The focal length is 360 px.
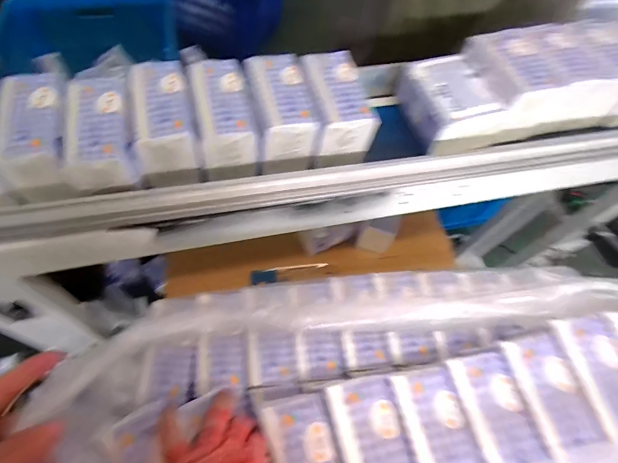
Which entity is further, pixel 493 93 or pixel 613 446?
pixel 493 93

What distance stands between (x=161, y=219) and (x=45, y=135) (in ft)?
0.469

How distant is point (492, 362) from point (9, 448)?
0.408 meters

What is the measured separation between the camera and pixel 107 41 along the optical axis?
50.79 inches

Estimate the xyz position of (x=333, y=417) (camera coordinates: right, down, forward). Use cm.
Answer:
(2.1, 17.3, 34.2)

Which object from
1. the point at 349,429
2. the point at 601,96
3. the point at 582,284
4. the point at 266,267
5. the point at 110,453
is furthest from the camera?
the point at 266,267

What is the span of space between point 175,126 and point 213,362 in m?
0.273

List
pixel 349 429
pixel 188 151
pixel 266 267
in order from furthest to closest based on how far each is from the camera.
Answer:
pixel 266 267 > pixel 188 151 > pixel 349 429

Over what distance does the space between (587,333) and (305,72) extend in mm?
419

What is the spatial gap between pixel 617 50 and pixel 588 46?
0.035 metres

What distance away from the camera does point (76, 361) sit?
25.1cm

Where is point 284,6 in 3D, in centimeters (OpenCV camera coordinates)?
(-12.5, -107.7, 172.6)

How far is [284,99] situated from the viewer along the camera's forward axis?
39.9cm

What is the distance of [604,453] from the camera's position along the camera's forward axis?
362 mm

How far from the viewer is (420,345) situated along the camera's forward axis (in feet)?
1.579

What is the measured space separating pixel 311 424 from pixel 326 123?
0.987ft

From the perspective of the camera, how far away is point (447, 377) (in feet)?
1.253

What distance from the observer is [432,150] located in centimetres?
49.1

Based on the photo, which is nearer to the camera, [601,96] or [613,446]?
[613,446]

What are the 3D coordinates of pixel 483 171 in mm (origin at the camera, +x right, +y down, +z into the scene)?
(226, -80, 505)

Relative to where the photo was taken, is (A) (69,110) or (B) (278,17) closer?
(A) (69,110)

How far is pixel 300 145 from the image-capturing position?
415mm

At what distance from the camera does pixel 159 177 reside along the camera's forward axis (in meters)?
0.393
